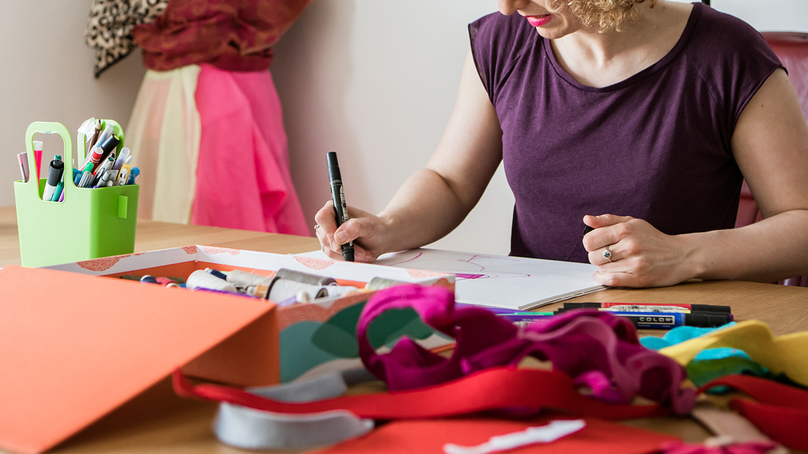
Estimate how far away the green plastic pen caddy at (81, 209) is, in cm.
101.7
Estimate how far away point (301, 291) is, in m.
0.655
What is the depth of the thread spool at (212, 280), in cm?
75.3
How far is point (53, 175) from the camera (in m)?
1.029
